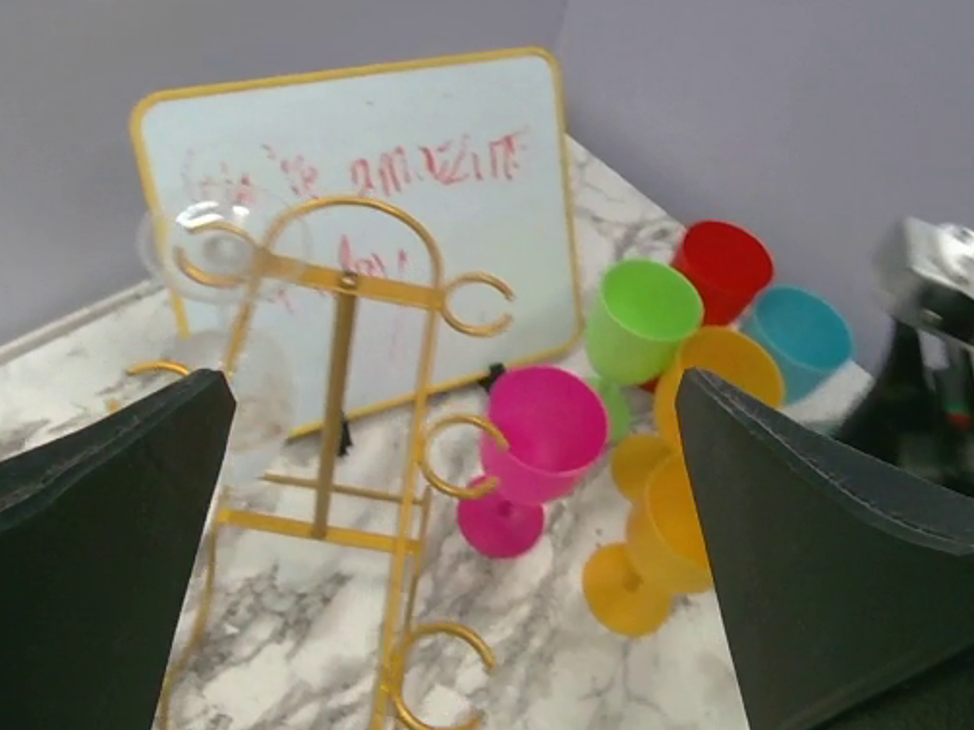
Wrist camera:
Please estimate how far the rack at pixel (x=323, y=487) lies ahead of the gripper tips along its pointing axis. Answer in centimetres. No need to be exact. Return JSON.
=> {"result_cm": 14}
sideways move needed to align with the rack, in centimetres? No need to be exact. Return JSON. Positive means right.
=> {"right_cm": -10}
